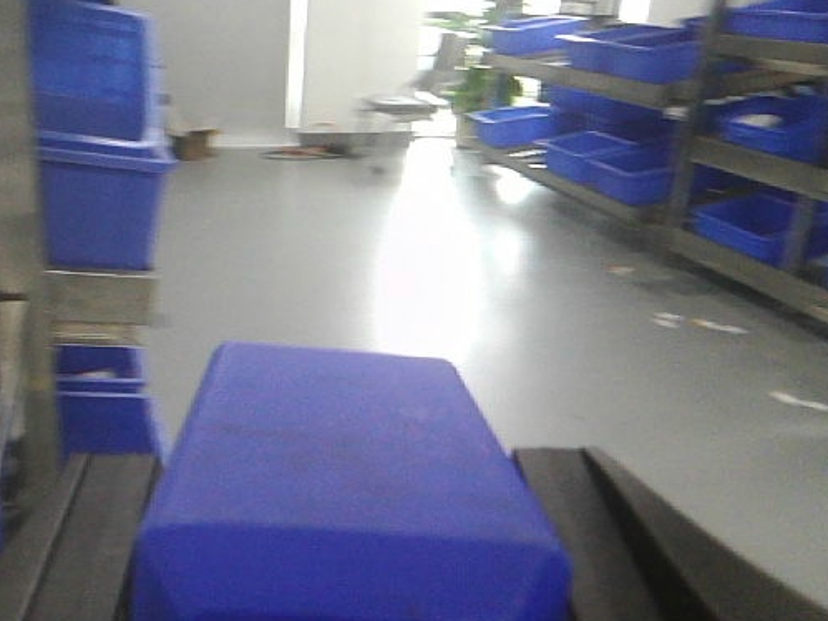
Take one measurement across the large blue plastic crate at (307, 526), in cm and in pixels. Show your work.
Real size ~ 4.0 cm
Edges: (141, 526), (550, 526)
Apparent size = 550 - 141 = 409 px
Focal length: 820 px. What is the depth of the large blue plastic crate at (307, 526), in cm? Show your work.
Distance = focal length * real size / apparent size = 820 * 4.0 / 409 = 8.0 cm
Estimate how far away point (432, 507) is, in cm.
8.3
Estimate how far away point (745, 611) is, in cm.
7.6
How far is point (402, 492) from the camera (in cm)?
8.6
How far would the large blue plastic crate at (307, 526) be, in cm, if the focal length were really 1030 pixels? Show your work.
Distance = focal length * real size / apparent size = 1030 * 4.0 / 409 = 10.1 cm
